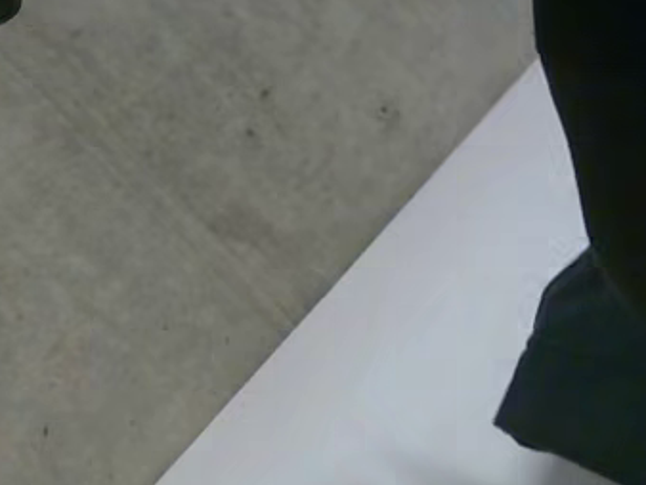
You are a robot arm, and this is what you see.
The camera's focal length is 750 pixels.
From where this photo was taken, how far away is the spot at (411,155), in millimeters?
735mm
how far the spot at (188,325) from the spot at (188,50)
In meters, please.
0.24m
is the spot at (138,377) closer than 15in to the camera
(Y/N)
N
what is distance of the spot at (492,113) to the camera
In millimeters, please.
746mm
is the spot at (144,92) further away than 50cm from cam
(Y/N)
Y
